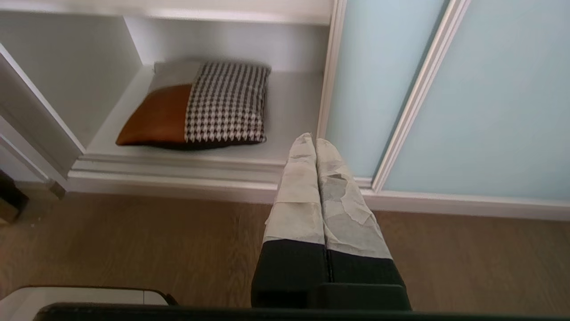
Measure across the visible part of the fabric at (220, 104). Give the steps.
Actual size ≈ 23.7 cm
Edge pixels: (188, 102), (264, 108)
Size in the image = sqrt((264 - 188)^2 + (108 - 102)^2) = 76 px
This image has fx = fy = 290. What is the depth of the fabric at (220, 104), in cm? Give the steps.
Distance from the camera = focal length * actual size / size in the image = 290 * 23.7 / 76 = 90.4 cm
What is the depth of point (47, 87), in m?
0.77
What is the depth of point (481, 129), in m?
0.65
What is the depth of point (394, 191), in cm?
85.0
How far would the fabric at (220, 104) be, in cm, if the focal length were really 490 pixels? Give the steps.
Distance from the camera = focal length * actual size / size in the image = 490 * 23.7 / 76 = 152.8 cm
